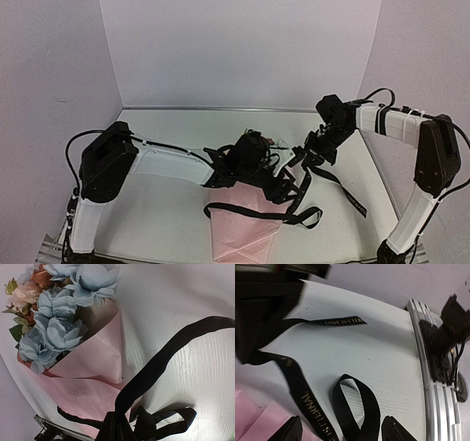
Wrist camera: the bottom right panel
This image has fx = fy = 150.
For this image, determine the depth of the ribbon @ (355,416).
1: 8.3 in
2: 4.4 in
1
Pick the nearer of pixel (299,274) and pixel (249,434).
1: pixel (299,274)
2: pixel (249,434)
1
Please report the distance between the lens and pixel (318,321).
1: 11.9 in
2: 7.4 in
1
Pixel (272,430) and pixel (342,340): which is further from the camera?
1: pixel (342,340)
2: pixel (272,430)
1
the camera and pixel (438,382) more than 4.7 in apart?
1: Yes
2: No
1
Say whether pixel (323,281) is located less than 33 in from the camera that shot this.
1: No
2: Yes
2
how far is pixel (323,281) from the ribbon @ (355,416) in real life
1: 22.4 in
2: 10.8 in
3: 15.6 in
3
